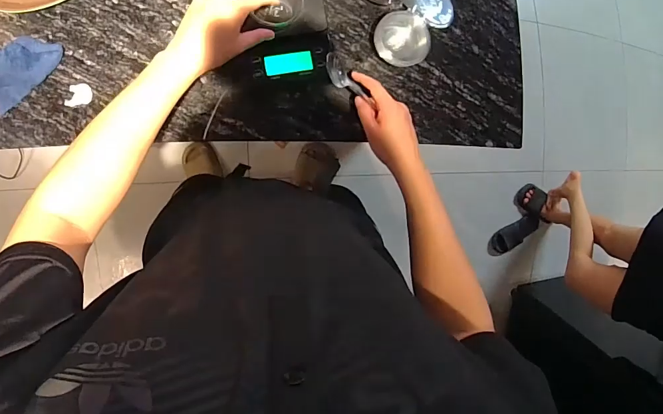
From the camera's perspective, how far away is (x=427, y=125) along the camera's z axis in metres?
0.619

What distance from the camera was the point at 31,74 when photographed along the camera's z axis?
18.40 inches

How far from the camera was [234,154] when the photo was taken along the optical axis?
54.96 inches

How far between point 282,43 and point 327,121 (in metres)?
0.131

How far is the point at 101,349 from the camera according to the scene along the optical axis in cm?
18.9

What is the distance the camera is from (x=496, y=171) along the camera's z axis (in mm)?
1635

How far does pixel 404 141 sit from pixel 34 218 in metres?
0.418

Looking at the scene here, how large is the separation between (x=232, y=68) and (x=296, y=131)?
0.427ft

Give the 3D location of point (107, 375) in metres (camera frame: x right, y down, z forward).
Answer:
(-0.109, 0.089, 0.172)

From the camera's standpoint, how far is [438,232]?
1.539 feet

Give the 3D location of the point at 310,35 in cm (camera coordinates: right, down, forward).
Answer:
(-2.1, -23.9, 54.0)

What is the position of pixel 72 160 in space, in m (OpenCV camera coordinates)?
(-0.223, -0.041, 0.301)

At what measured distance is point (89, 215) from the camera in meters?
0.305

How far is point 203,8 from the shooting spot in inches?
15.73

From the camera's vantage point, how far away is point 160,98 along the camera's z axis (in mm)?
366

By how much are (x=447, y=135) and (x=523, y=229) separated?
1201mm

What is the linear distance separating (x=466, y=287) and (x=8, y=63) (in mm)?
699

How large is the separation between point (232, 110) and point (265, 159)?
82.4cm
